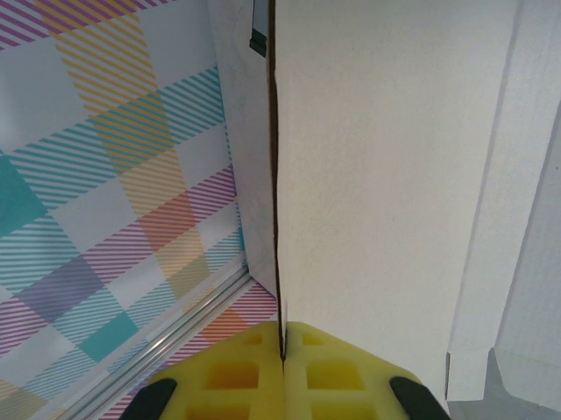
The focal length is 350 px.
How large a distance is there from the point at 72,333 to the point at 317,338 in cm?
58.9

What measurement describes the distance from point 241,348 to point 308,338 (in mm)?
16

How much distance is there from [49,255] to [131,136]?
7.22 inches

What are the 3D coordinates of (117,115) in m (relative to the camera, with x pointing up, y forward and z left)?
(0.112, 0.397, 0.185)

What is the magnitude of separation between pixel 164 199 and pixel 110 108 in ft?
0.556

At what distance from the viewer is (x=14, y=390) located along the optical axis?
0.514 meters

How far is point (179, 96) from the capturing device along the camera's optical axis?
44.2cm

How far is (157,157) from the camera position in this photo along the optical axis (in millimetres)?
471

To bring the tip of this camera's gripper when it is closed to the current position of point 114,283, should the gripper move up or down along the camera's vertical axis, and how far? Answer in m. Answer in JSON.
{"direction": "down", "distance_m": 0.081}

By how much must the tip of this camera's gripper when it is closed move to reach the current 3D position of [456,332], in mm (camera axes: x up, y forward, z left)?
(-18, 57, -77)

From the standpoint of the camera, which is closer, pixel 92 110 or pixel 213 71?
pixel 92 110

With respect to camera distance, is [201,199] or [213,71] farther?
[201,199]

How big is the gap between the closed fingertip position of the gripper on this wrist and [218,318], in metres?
0.731

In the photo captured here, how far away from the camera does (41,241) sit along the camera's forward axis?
1.362ft

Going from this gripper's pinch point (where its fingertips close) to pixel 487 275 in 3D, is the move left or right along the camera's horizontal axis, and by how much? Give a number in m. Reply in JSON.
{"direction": "right", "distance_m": 0.085}

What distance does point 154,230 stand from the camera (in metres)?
0.547

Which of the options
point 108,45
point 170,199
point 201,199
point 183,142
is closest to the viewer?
point 108,45

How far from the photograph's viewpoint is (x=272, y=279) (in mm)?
713

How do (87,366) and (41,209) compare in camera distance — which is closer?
(41,209)

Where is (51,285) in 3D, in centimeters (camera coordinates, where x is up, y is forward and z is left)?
(-10.1, 46.1, 30.4)

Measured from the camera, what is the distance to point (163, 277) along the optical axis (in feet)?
2.068

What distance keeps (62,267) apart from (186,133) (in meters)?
0.246

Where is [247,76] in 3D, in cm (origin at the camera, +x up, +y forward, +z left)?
(15.9, 40.6, 3.4)

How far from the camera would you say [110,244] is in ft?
1.626

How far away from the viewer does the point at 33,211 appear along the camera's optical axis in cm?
38.8

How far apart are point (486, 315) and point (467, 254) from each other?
0.035 m

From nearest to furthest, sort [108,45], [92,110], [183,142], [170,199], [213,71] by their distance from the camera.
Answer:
[108,45] < [92,110] < [213,71] < [183,142] < [170,199]
